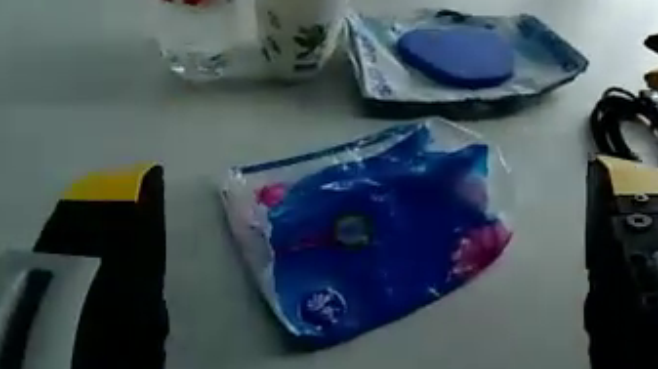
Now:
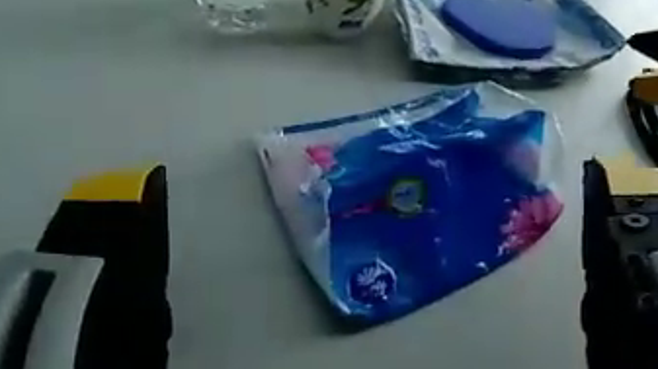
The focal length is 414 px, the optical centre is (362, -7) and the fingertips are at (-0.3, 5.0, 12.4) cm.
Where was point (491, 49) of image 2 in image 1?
[447, 81]
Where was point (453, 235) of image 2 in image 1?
[400, 264]
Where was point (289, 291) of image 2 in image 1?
[246, 315]
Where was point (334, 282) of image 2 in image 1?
[284, 308]
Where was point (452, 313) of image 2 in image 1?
[406, 333]
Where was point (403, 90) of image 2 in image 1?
[356, 127]
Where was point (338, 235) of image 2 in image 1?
[285, 267]
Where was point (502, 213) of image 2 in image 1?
[452, 242]
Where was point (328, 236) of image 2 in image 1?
[272, 269]
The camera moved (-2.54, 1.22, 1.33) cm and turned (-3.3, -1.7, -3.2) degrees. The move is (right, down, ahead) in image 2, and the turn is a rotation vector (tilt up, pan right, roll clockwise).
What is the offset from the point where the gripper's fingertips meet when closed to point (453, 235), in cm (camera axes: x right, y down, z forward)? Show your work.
In image 1: (400, 264)
Lens distortion: too large to triangulate
Estimated depth ~ 16.0 cm
Right of the camera ~ 4.1 cm
Down from the camera ~ 10.9 cm
From the fingertips = (right, down, depth) - fingertips = (4.1, 10.9, 16.0) - (-0.3, 5.0, 12.4) = (4.4, 5.9, 3.6) cm
Would closing now pinch that exact spot? no
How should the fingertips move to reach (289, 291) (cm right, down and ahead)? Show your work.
In image 1: (246, 315)
Lens distortion: too large to triangulate
Estimated depth ~ 13.5 cm
Right of the camera ~ -3.0 cm
Down from the camera ~ 12.2 cm
From the fingertips = (right, down, depth) - fingertips = (-3.0, 12.2, 13.5) - (-0.3, 5.0, 12.4) = (-2.7, 7.2, 1.1) cm
Would closing now pinch that exact spot? no
